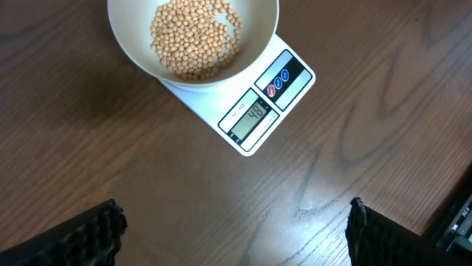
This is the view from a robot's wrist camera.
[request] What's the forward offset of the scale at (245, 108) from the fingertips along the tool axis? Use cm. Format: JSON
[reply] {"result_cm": 23}
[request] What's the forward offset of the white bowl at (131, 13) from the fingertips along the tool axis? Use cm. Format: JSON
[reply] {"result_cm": 21}
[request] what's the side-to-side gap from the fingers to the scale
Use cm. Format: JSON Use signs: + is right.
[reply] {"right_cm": 1}
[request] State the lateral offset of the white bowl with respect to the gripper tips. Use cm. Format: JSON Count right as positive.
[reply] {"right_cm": -11}
